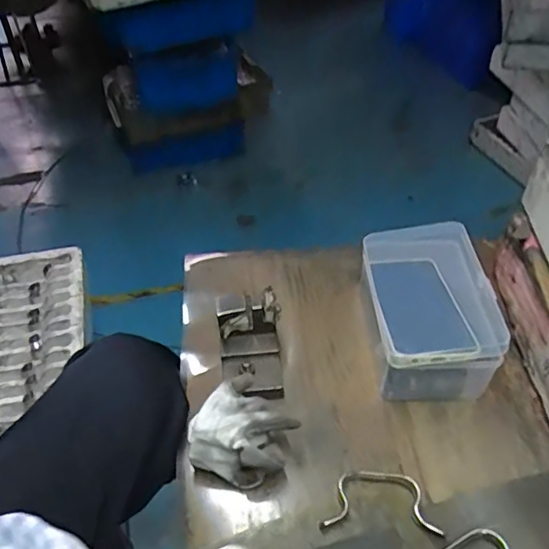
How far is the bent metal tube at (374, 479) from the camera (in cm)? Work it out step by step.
Endpoints: (318, 525), (445, 534)
Actual size ≈ 11.3 cm
Apparent size = √((445 - 318)² + (534 - 525)²) = 127 px
Focal length ≈ 550 px
Distance = focal length × actual size / apparent size = 550 × 11.3 / 127 = 48.9 cm
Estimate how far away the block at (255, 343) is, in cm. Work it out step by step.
Endpoints: (269, 286), (274, 399)
Actual size ≈ 11.9 cm
Apparent size = √((274 - 269)² + (399 - 286)²) = 113 px
Distance = focal length × actual size / apparent size = 550 × 11.9 / 113 = 57.9 cm
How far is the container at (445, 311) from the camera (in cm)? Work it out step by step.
Endpoints: (435, 222), (435, 400)
Actual size ≈ 19.0 cm
Apparent size = 400 - 222 = 178 px
Distance = focal length × actual size / apparent size = 550 × 19.0 / 178 = 58.7 cm
